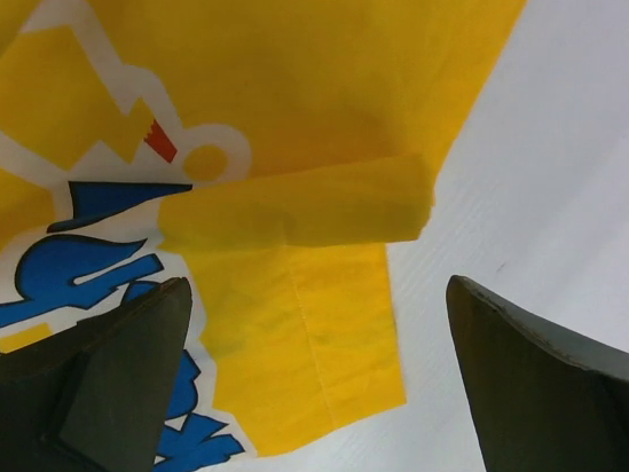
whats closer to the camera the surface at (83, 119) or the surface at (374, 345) surface at (83, 119)
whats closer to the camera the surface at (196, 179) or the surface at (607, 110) surface at (196, 179)
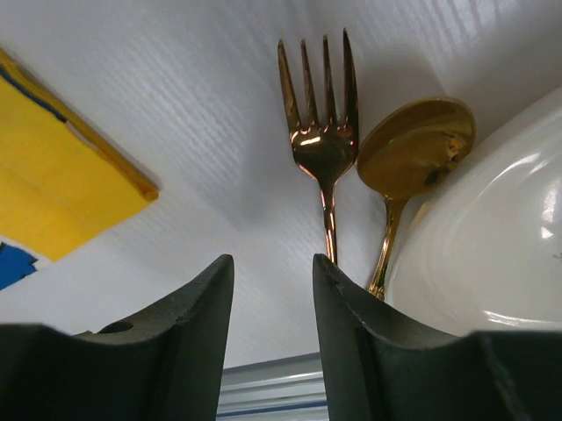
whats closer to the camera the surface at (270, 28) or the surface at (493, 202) surface at (270, 28)
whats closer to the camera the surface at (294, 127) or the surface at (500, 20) surface at (500, 20)
